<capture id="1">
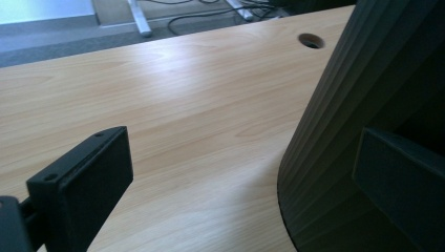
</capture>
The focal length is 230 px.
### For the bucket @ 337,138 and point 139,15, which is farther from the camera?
Point 139,15

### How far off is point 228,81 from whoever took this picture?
0.311 metres

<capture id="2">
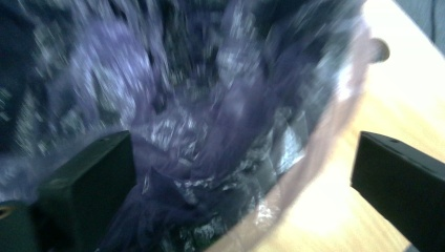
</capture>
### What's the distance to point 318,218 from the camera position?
0.340 metres

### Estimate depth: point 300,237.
0.331 metres

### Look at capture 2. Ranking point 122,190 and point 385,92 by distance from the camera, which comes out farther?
Point 385,92

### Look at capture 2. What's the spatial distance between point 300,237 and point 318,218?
0.039 metres

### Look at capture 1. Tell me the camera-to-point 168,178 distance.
0.217 metres

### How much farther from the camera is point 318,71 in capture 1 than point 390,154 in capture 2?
0.274 metres

